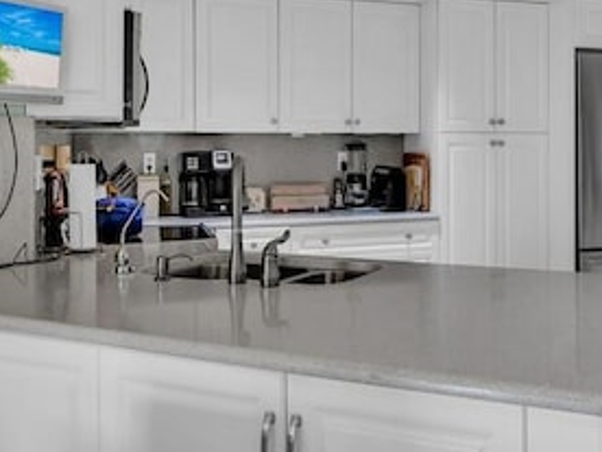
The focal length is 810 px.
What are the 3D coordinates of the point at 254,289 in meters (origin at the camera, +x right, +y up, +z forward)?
(-0.12, -0.17, 2.33)

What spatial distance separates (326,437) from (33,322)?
0.77 meters

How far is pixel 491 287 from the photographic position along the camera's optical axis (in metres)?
2.26

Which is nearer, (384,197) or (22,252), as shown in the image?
(22,252)

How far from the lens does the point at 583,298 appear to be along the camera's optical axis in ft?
6.82

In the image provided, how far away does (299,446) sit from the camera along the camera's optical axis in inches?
64.6

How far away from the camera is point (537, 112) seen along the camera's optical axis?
4840 mm

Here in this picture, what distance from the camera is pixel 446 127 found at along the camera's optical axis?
4761 millimetres

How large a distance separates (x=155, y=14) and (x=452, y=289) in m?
2.93

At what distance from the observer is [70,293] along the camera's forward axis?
2333mm

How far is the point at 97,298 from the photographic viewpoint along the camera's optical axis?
2.26 m

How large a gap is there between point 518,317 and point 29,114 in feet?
6.17

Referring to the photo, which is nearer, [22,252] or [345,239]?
[22,252]

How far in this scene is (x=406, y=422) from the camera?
152 cm

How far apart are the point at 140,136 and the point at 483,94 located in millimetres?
2066

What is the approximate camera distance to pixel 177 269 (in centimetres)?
285

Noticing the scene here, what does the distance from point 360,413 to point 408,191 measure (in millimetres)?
3546

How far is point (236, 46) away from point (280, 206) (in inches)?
39.5

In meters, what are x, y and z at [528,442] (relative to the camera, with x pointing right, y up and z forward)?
(0.40, -0.37, 1.39)

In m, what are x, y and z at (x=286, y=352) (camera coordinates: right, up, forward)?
(-0.02, -0.24, 1.63)
